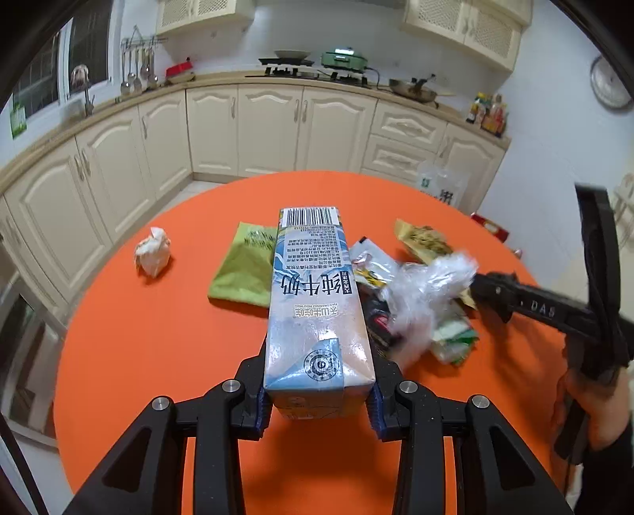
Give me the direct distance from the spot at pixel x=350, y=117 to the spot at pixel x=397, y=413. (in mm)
1504 mm.
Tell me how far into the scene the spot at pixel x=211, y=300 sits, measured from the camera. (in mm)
205 mm.
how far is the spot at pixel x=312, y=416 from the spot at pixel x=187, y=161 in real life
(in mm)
1916 mm.
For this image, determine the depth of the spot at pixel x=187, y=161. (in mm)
1527 mm.
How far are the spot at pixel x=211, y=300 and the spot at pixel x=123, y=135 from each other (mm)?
1358 mm.
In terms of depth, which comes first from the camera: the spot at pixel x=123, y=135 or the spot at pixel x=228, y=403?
The spot at pixel x=228, y=403.
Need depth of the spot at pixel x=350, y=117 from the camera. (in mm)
1233 mm.
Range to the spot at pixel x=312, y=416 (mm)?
104 mm.
